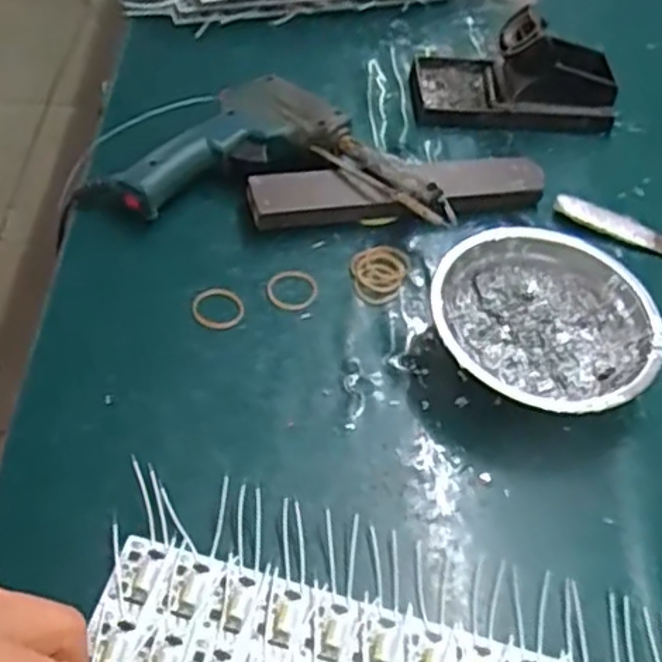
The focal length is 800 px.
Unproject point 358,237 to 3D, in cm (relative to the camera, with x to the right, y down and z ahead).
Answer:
(1.8, -6.1, 52.6)

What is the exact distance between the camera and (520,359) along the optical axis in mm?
467

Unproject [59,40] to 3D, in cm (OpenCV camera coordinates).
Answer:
(-59.6, -63.8, 177.7)

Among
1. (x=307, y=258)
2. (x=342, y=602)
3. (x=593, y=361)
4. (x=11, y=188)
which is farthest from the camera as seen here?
(x=11, y=188)

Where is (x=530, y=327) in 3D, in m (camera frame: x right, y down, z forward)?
(0.120, -0.002, 0.482)

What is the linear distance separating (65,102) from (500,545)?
1511 mm

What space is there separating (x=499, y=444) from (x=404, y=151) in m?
0.249

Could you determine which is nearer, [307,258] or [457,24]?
[307,258]

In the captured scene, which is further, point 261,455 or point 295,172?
point 295,172

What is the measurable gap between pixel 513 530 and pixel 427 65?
1.263ft

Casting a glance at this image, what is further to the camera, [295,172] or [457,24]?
[457,24]

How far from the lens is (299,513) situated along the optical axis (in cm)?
39.9

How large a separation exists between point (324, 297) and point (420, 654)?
21.9 cm

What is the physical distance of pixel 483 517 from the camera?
408 mm

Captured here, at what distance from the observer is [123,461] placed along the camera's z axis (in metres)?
0.411

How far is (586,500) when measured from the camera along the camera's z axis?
41.5 centimetres

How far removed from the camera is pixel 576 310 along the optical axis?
49.1 cm

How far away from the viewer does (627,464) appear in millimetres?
432

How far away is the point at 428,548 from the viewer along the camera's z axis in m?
0.393

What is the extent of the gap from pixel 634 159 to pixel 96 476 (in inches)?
17.35

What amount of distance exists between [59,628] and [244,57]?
48.1cm

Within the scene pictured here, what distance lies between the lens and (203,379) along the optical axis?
44.6 cm

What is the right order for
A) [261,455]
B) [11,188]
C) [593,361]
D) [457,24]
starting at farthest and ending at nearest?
[11,188] → [457,24] → [593,361] → [261,455]
